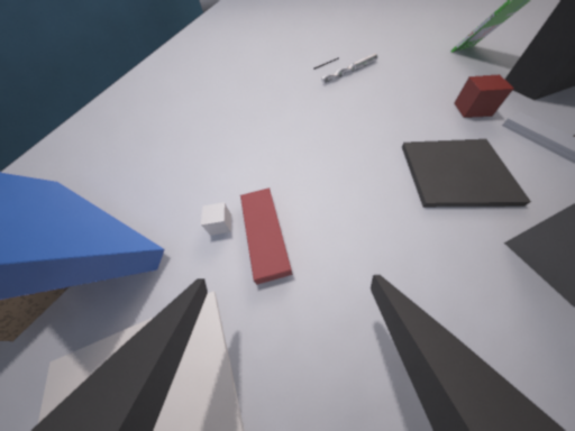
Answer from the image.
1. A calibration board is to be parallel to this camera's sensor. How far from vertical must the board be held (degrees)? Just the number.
57
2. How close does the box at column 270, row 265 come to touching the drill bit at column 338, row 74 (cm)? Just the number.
20.2
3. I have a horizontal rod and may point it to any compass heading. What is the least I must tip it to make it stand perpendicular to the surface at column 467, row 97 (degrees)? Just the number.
0
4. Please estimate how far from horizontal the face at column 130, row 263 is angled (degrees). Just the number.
90
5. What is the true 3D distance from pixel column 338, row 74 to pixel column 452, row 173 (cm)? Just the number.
21.2
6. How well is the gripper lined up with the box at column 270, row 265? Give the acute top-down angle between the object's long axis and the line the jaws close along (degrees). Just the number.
77
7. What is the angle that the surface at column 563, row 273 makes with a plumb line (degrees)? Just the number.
0
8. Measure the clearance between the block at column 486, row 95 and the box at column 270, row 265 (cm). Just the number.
22.9
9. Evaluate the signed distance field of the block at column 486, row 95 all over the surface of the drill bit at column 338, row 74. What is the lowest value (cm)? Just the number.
13.7
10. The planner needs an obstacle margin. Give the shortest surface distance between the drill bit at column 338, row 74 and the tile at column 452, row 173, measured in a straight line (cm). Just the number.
15.3
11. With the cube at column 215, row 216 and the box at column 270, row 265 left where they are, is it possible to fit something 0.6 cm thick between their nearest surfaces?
yes
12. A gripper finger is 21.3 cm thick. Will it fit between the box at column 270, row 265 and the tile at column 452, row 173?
no
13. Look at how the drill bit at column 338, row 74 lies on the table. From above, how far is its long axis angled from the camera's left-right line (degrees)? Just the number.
34
